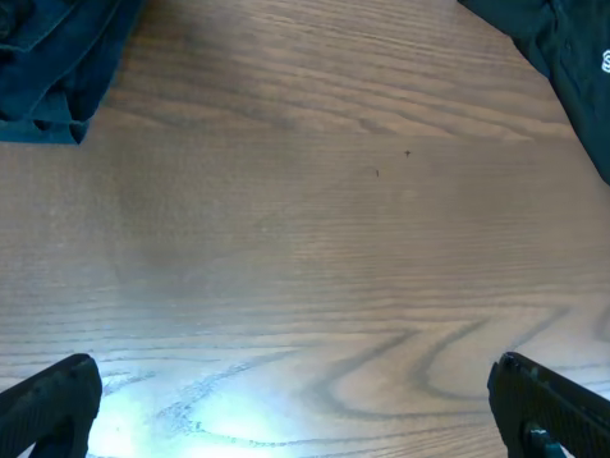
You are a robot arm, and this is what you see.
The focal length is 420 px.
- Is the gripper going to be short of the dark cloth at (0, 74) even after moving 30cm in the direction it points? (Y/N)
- N
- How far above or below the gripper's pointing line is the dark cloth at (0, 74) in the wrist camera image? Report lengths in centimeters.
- 4.9cm up
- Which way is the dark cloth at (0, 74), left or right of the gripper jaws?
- left
